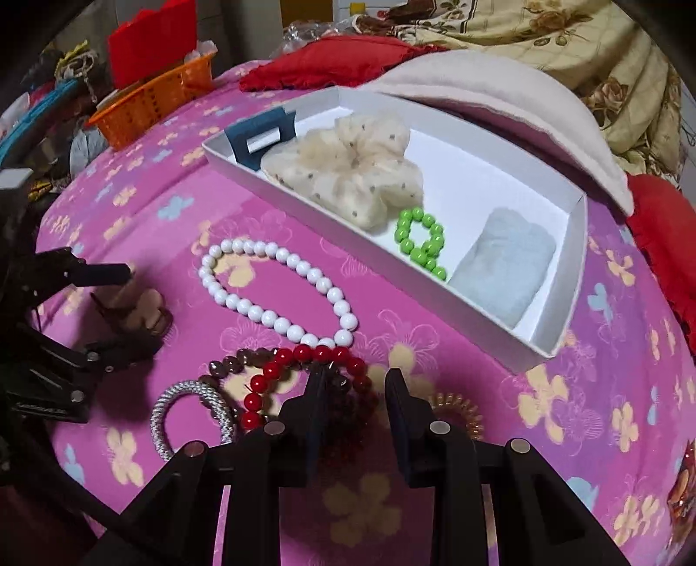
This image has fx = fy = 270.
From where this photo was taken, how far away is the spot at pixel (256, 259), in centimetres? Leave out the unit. 17.3
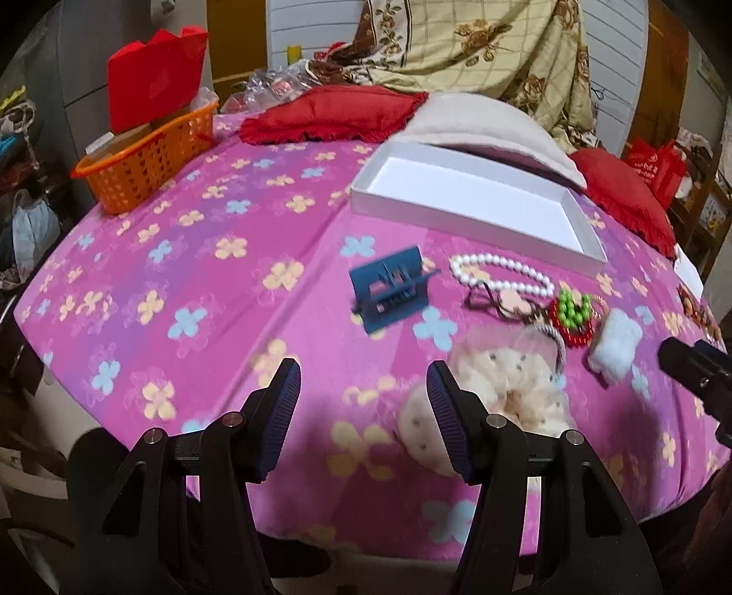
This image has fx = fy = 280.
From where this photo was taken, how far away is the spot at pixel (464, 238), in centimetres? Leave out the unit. 30.9
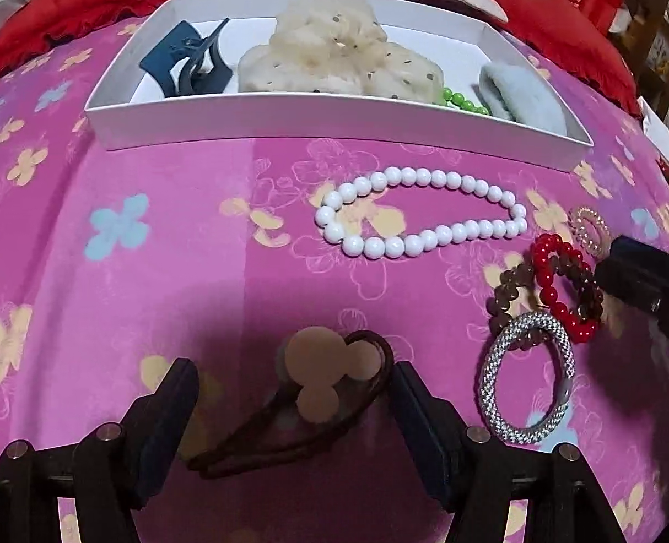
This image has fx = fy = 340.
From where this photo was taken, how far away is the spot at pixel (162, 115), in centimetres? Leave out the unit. 14.9
